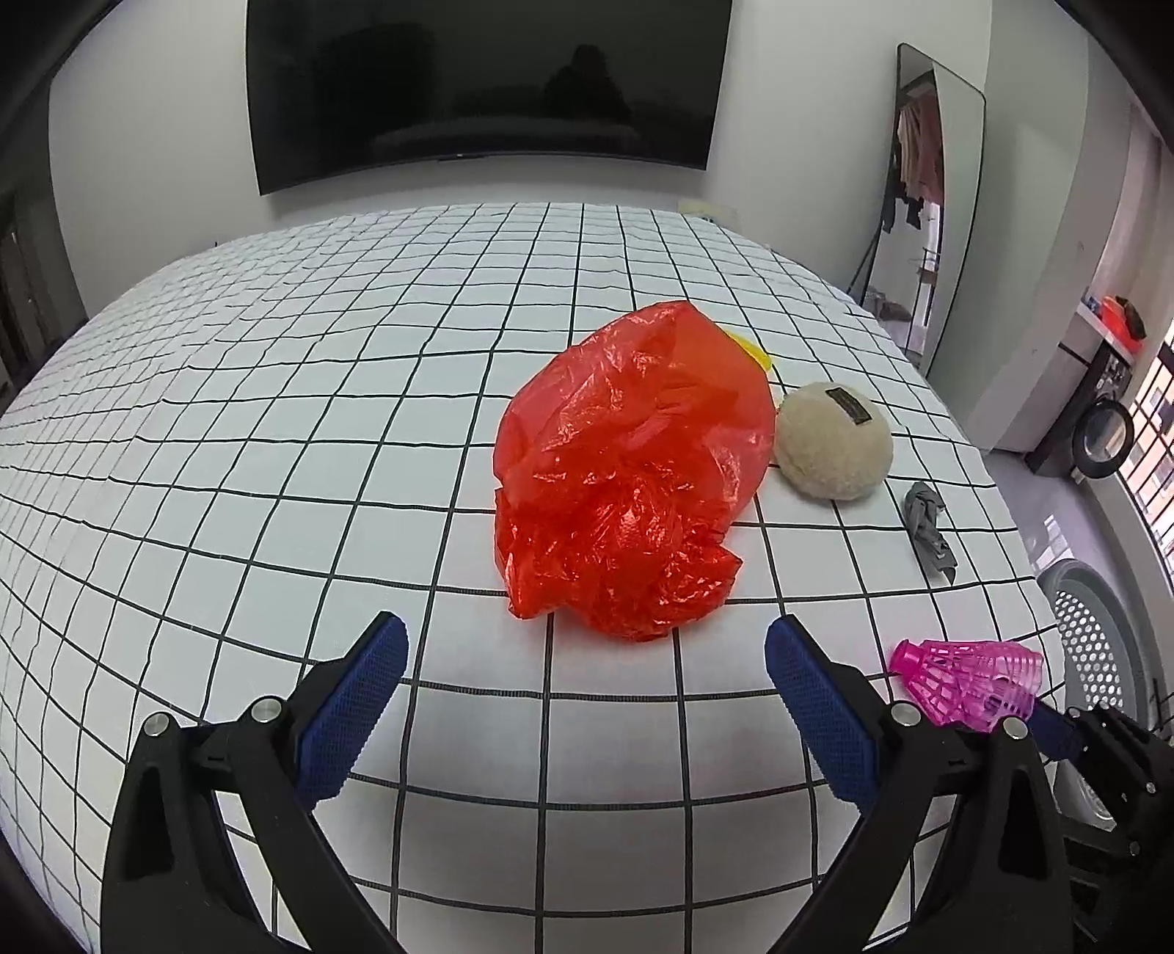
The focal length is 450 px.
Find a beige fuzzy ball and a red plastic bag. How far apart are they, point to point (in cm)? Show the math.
Beige fuzzy ball: at (833, 442), depth ≈ 18.5 cm
Red plastic bag: at (633, 448), depth ≈ 12.6 cm
Offset across the image ≈ 10.1 cm
Depth offset = 18.5 - 12.6 = 5.9 cm
Total distance = √(offset across the image² + depth offset²) = √(10.1² + 5.9²) = 11.7 cm
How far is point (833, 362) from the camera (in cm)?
30.3
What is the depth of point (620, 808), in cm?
11.7
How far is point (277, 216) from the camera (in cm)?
105.8
